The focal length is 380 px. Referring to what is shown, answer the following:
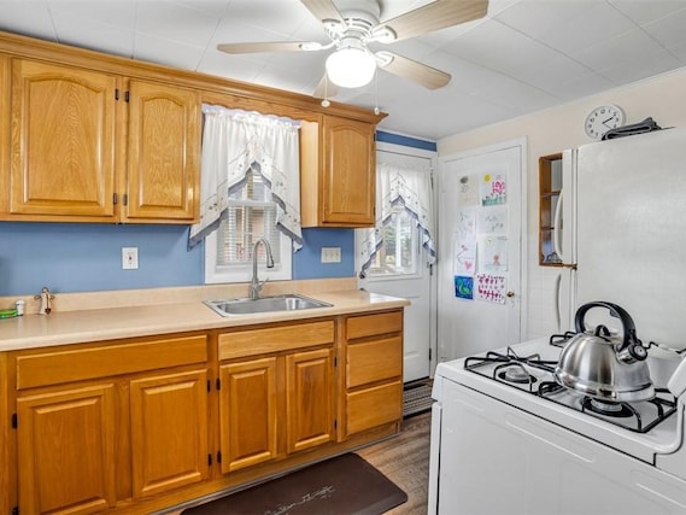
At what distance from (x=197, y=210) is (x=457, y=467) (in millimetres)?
1800

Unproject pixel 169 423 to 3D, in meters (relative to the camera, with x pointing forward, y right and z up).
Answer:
(1.79, -0.81, -0.77)

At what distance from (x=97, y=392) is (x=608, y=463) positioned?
5.99 ft

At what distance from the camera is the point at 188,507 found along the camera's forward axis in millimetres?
1894

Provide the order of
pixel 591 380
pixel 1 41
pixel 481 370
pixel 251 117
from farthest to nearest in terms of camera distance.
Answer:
pixel 251 117 → pixel 1 41 → pixel 481 370 → pixel 591 380

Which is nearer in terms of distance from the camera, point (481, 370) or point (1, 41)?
point (481, 370)

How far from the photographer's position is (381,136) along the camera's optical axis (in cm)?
324

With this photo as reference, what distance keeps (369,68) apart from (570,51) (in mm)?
1184

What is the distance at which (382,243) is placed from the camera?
3247 mm

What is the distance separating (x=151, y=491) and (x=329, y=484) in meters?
0.87

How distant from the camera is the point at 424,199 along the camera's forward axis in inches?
136

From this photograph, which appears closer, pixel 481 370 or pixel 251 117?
pixel 481 370

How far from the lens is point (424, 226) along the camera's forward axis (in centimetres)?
341

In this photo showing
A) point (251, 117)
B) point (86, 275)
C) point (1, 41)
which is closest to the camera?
point (1, 41)

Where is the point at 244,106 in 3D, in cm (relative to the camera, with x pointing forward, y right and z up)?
(231, -59, 91)

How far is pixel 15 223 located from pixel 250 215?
1.24 m

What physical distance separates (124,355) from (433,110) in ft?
8.09

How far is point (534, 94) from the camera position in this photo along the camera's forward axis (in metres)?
2.47

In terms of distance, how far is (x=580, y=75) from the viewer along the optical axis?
218 centimetres

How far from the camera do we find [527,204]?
9.30ft

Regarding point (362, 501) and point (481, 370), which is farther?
point (362, 501)

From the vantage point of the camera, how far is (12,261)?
77.9 inches

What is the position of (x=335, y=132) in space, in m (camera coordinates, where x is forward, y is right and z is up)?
(2.60, -0.05, 0.85)
